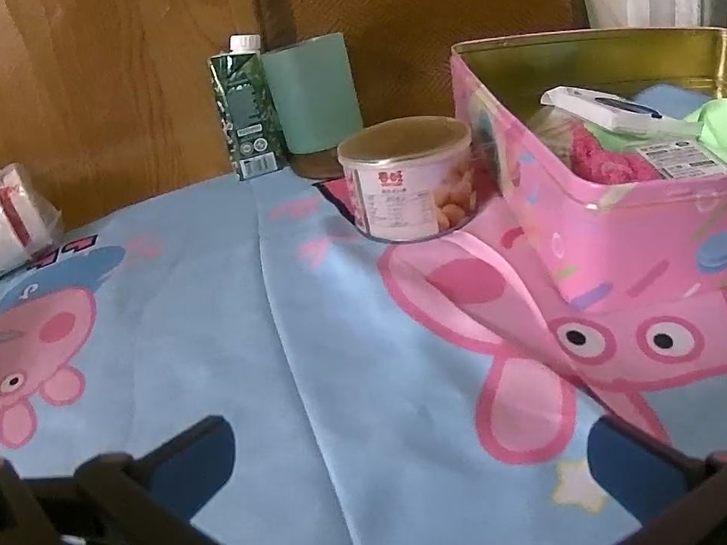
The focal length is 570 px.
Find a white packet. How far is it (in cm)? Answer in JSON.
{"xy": [602, 107], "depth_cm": 35.4}
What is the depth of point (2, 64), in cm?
39.9
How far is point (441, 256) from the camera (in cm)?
32.0
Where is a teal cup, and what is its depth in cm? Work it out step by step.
Location: (314, 95)
Opposite edges: (275, 108), (354, 85)
Apparent size = √((354 − 275)² + (108 − 85)²) = 82 px
Real size ≈ 7.4 cm
Distance = focal length × real size ÷ apparent size = 570 × 7.4 ÷ 82 = 51.4 cm
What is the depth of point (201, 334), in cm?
29.2
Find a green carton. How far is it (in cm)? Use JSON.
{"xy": [246, 114], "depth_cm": 46.7}
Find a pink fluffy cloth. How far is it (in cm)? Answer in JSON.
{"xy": [606, 160], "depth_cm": 28.5}
